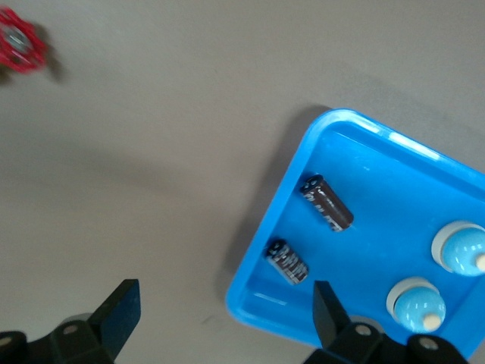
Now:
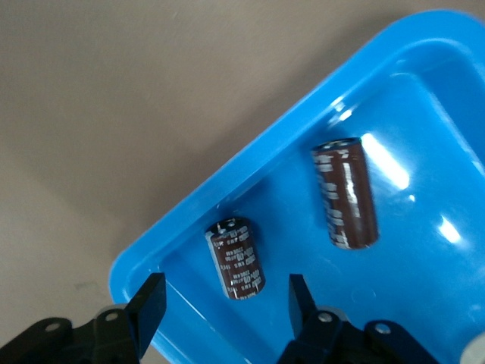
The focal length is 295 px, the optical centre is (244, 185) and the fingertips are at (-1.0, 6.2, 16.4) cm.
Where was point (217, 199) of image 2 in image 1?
[265, 238]
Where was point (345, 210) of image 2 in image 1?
[331, 213]
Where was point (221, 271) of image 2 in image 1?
[284, 273]
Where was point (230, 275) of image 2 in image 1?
[289, 272]
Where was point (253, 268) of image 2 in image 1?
[299, 263]
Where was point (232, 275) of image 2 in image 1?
[291, 272]
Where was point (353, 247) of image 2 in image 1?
[344, 227]
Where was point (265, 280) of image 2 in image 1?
[308, 265]
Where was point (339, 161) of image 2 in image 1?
[317, 194]
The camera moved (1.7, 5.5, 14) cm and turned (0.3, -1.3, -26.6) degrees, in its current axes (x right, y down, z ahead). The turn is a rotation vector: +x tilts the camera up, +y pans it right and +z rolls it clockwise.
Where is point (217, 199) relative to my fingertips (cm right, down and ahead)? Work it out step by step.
In image 1: (265, 238)
Lens distortion: small
With the camera's turn undone = (265, 238) rotated by (-0.3, 1.3, 26.6) degrees = (245, 245)
Parallax in y = 245 - 199 = 46 px
Pixels from centre = 245 - 185 = 60 px
Depth = (focal length * move down - pixels from centre * move ahead) / parallax = (295 * 5.5 - 60 * 14) / 46 = (1622.5 - 840) / 46 = 782.5 / 46 = 17.0 cm
Right of the camera = (x - centre x) * depth / focal length = (217 - 244) * 17.0 / 295 = -1.6 cm
Down from the camera = (y - centre y) * depth / focal length = (199 - 185) * 17.0 / 295 = 0.8 cm
Offset = (right, down, depth) - fingertips = (-1.6, 0.8, 17.0) - (-1.0, 6.2, 16.4) = (-0.6, -5.4, 0.6) cm
Would the fingertips close on that exact spot? no
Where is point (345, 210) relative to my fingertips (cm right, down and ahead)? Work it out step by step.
In image 1: (331, 213)
Lens distortion: small
With the camera's turn undone = (331, 213) rotated by (-0.3, 1.3, 26.6) degrees = (316, 252)
Parallax in y = 252 - 210 = 42 px
Pixels from centre = 252 - 185 = 67 px
Depth = (focal length * move down - pixels from centre * move ahead) / parallax = (295 * 5.5 - 67 * 14) / 42 = (1622.5 - 938) / 42 = 684.5 / 42 = 16.3 cm
Right of the camera = (x - centre x) * depth / focal length = (345 - 244) * 16.3 / 295 = 5.6 cm
Down from the camera = (y - centre y) * depth / focal length = (210 - 185) * 16.3 / 295 = 1.4 cm
Offset = (right, down, depth) - fingertips = (5.6, 1.4, 16.3) - (-1.0, 6.2, 16.4) = (6.6, -4.8, -0.1) cm
Would the fingertips close on that exact spot? no
